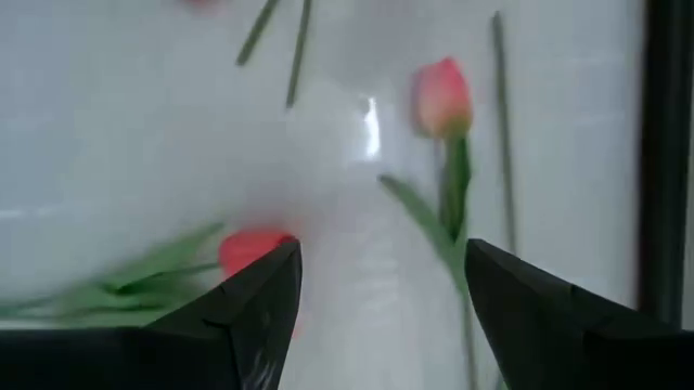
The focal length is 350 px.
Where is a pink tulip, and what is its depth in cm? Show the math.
Position in the image: (441, 98)
Edges: (417, 103), (468, 94)
Span in the image = sqrt((468 - 417)^2 + (103 - 94)^2) = 52 px
Actual span ≈ 3.1 cm
Depth = focal length * actual span / span in the image = 350 * 3.1 / 52 = 20.9 cm
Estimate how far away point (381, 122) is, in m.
0.234
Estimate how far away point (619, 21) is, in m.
0.239
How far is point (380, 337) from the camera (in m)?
0.255
